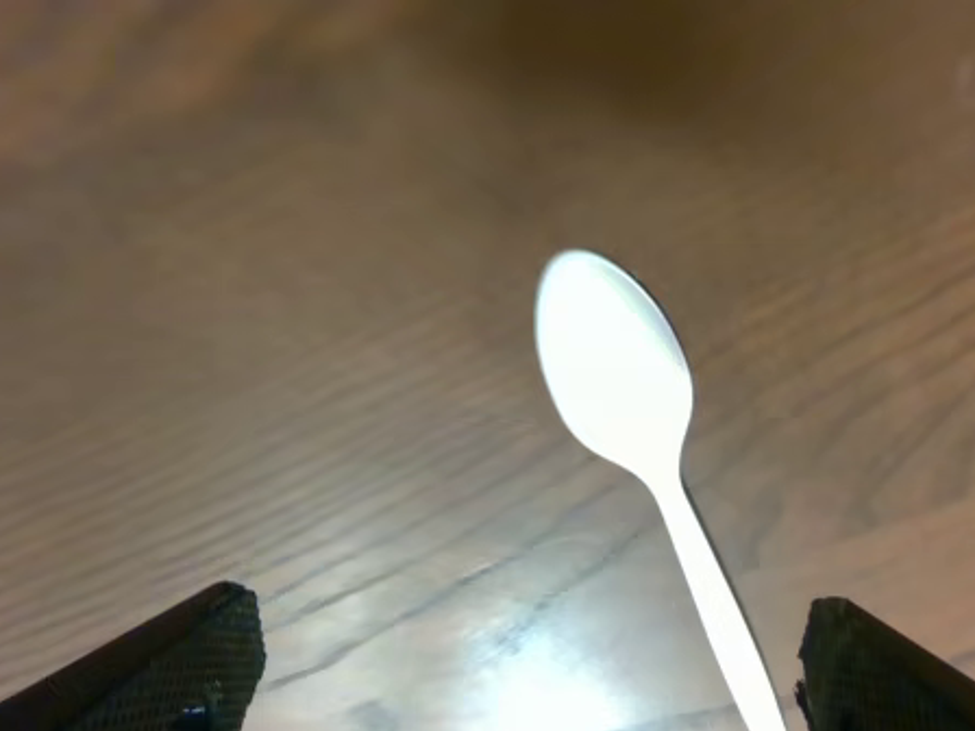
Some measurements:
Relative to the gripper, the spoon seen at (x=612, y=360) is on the right.
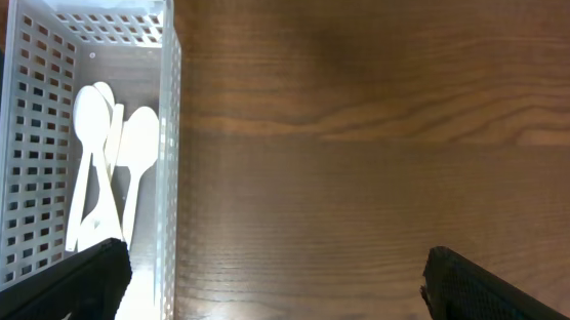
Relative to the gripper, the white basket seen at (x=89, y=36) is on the left.
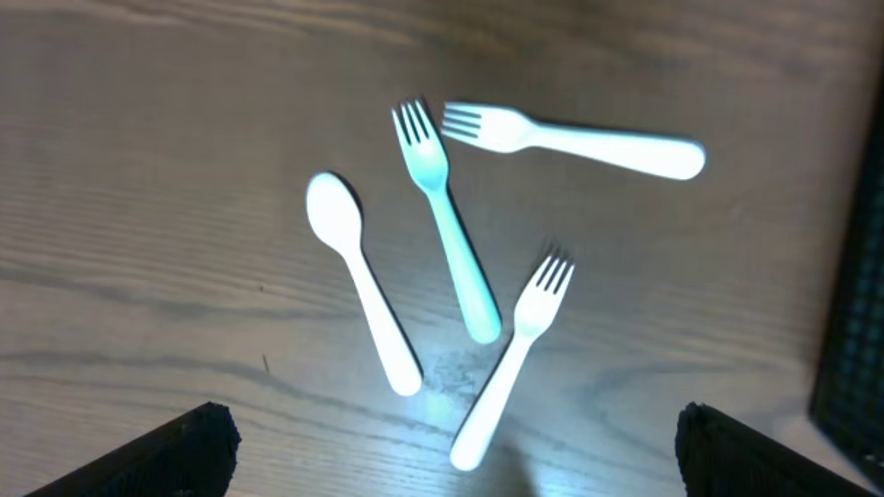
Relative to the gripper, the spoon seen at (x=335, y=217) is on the left.
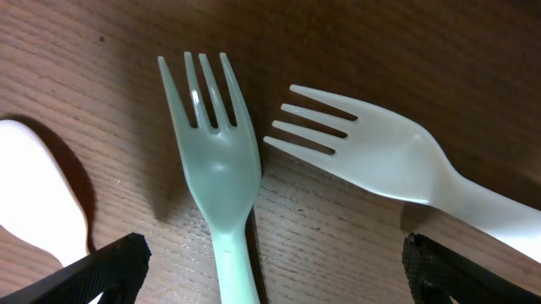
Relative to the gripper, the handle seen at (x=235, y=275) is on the left.
